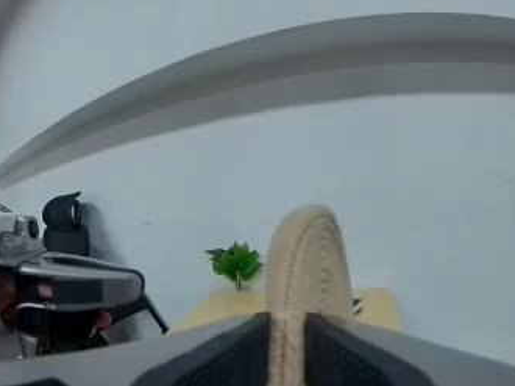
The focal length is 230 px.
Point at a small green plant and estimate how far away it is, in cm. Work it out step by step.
Location: (237, 263)
Edge pixels: (218, 274), (247, 245)
Span in pixels = sqrt((247 - 218)^2 + (274 - 245)^2) = 41 px
Physical span: about 14.0 cm
Distance from the camera = focal length * physical span / span in pixels = 230 * 14.0 / 41 = 78.5 cm
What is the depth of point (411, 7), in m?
0.44
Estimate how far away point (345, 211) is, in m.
0.70
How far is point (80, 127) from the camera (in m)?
0.95
